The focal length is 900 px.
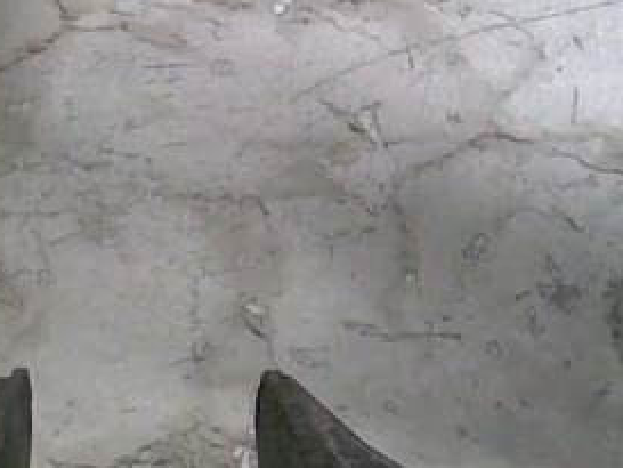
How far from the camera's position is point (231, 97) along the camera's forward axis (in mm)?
300

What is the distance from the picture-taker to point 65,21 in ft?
0.998

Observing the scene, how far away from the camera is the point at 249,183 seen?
29.5 cm

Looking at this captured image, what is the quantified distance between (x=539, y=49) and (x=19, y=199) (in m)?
0.175

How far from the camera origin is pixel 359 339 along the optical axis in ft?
0.943

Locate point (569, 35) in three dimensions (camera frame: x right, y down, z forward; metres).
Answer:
(0.079, -0.062, 0.305)

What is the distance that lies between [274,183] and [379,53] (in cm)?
5.4

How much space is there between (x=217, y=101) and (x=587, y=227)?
122 mm

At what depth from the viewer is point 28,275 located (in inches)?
11.38

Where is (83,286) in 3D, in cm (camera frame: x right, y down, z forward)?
(-7.5, 1.7, 28.9)

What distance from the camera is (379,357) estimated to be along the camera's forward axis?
287mm

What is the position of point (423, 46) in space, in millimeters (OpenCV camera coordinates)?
(35, -60, 304)

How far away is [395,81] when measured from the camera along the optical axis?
0.302m

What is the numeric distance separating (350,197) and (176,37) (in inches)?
3.13

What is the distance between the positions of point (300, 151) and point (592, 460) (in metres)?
0.130

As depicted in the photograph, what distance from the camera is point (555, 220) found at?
294mm

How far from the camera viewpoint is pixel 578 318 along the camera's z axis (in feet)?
0.948

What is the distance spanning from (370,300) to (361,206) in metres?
0.030
